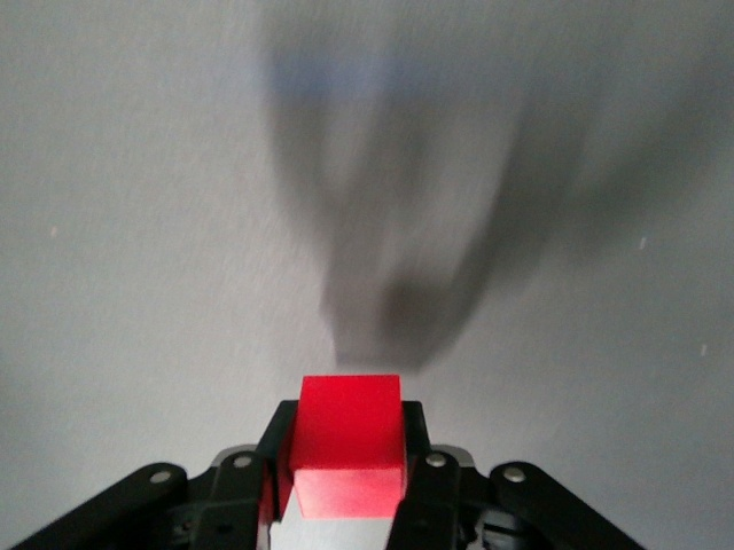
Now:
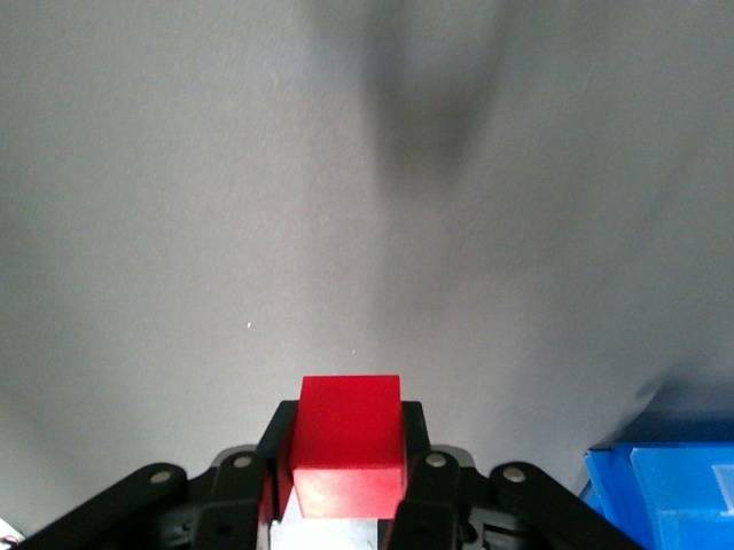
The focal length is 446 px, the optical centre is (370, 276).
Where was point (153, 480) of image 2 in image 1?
on the gripper
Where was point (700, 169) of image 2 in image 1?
[667, 502]
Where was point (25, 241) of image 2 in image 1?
[34, 462]
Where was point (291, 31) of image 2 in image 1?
[287, 378]
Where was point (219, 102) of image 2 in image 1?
[219, 408]
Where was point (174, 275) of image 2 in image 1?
hidden
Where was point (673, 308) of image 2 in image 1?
out of view
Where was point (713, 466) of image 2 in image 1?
out of view
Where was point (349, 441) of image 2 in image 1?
moved
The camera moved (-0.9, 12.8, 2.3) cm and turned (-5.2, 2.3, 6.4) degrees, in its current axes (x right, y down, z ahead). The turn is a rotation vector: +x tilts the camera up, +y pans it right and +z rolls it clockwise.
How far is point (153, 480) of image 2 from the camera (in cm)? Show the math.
Match in image 1: it moves with the camera, so can't triangulate
Depth: about 10.6 cm
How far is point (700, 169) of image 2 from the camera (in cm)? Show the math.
Match in image 1: (667, 502)
Lens distortion: small
Corrected for the turn = (667, 502) rotated by (5.2, -2.3, -6.4) degrees = (651, 418)
Parallax in y = 418 - 169 = 249 px
Pixels from centre = 418 - 276 = 142 px
Depth = (focal length * move down - pixels from centre * move ahead) / parallax = (446 * 12.8 - 142 * 2.3) / 249 = (5708.8 - 326.6) / 249 = 5382.2 / 249 = 21.6 cm
